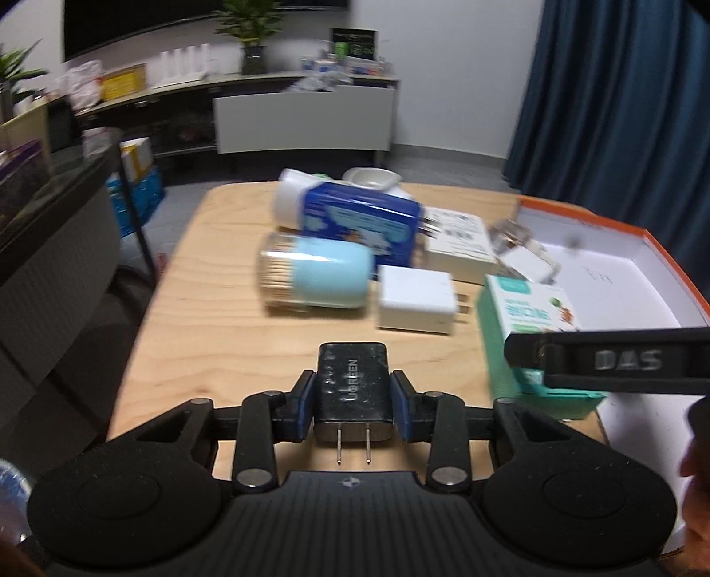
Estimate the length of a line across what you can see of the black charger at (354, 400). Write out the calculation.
Physical size ≈ 4.7 cm
Edges: (354, 342), (354, 444)
Size in pixels = 444 - 342 = 102 px
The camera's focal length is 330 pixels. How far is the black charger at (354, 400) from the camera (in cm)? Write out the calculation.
Distance from the camera = focal length * physical size / size in pixels = 330 * 4.7 / 102 = 15.2 cm
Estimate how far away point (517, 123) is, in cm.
124.8
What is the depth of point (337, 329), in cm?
21.2
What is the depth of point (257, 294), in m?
0.230
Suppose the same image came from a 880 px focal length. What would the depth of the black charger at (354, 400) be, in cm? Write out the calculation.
Distance from the camera = focal length * physical size / size in pixels = 880 * 4.7 / 102 = 40.5 cm
